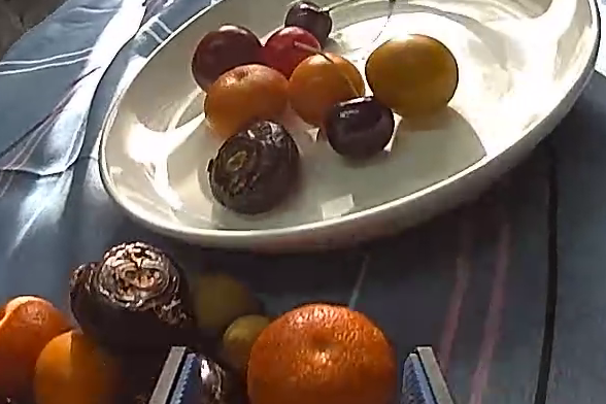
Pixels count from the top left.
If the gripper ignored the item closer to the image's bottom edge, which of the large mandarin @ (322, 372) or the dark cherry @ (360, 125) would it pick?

the dark cherry

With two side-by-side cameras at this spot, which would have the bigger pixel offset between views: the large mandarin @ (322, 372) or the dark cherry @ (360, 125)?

the large mandarin

